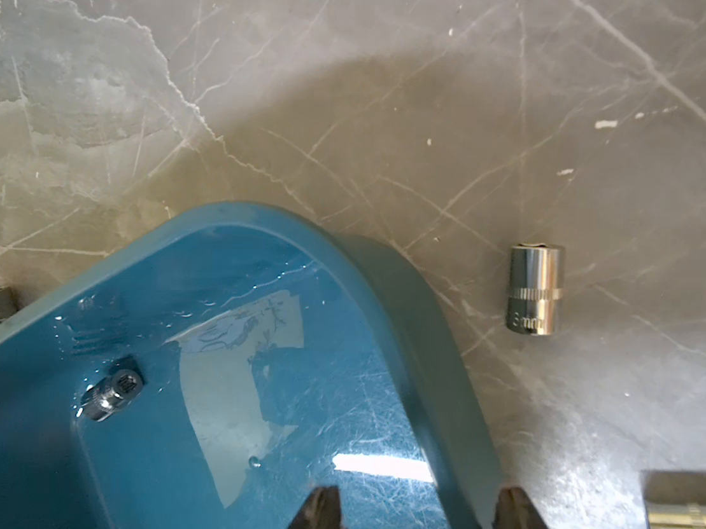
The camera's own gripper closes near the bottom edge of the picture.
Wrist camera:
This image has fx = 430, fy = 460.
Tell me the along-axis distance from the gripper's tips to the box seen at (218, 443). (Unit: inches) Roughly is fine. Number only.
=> 3
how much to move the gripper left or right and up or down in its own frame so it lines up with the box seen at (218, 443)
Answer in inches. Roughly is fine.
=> 3 to the left and 3 down
